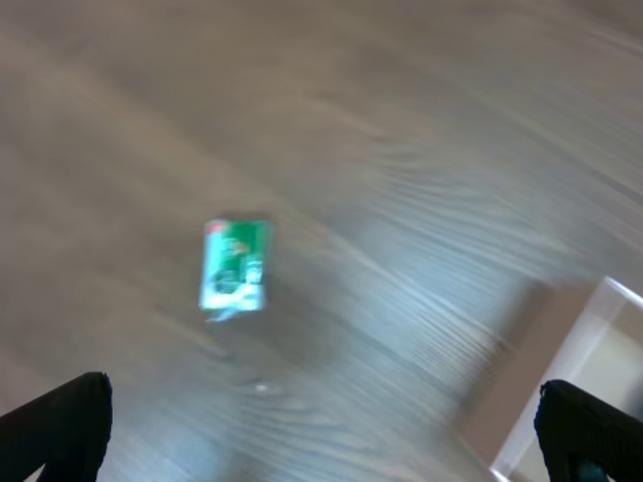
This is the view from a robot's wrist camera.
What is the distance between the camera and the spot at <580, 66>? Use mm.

479 mm.

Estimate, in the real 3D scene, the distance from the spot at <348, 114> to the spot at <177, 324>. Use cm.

28.6 cm.

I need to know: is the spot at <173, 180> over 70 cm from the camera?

No.

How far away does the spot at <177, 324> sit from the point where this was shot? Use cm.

44.7 cm.

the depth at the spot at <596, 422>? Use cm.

7.5 cm.

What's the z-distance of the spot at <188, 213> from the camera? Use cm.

45.9 cm.

